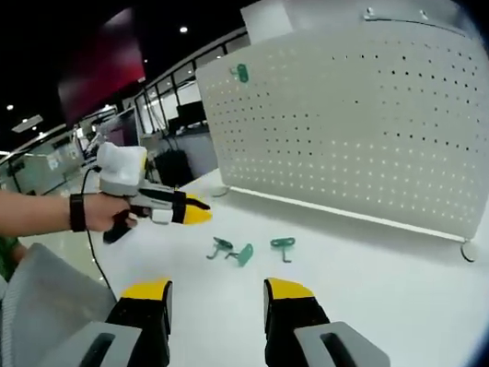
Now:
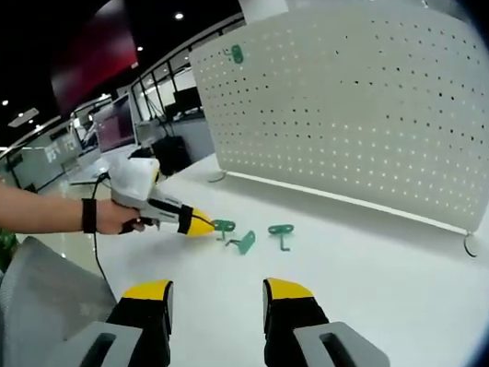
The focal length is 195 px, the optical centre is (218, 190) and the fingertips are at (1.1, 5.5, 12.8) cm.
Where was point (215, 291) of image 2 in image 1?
[215, 301]
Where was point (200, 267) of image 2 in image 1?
[200, 277]
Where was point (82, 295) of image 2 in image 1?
[85, 301]
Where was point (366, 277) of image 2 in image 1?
[366, 286]
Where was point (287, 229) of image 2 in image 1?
[289, 242]
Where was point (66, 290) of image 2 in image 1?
[69, 295]
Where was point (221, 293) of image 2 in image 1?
[221, 302]
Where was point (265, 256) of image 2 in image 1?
[266, 268]
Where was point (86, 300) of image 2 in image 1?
[89, 305]
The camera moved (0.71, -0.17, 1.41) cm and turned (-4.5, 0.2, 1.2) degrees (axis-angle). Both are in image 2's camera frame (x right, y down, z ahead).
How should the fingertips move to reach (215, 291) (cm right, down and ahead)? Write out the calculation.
Same point in image 1: (215, 301)
Lens distortion: too large to triangulate
Depth ≈ 25.1 cm
Right of the camera ≈ -0.4 cm
Down from the camera ≈ 14.5 cm
From the fingertips = (right, down, depth) - fingertips = (-0.4, 14.5, 25.1) - (1.1, 5.5, 12.8) = (-1.5, 9.0, 12.3) cm
Between the fingers? no
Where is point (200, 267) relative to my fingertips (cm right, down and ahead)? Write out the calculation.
Same point in image 1: (200, 277)
Lens distortion: small
With the camera's turn undone = (200, 277) rotated by (4.5, -0.2, -1.2) degrees = (201, 260)
Shift in y = 260 - 267 = -7 px, too small to triangulate
Depth ≈ 29.8 cm
Right of the camera ≈ -2.9 cm
Down from the camera ≈ 12.6 cm
From the fingertips = (right, down, depth) - fingertips = (-2.9, 12.6, 29.8) - (1.1, 5.5, 12.8) = (-4.0, 7.1, 17.0) cm
Between the fingers? no
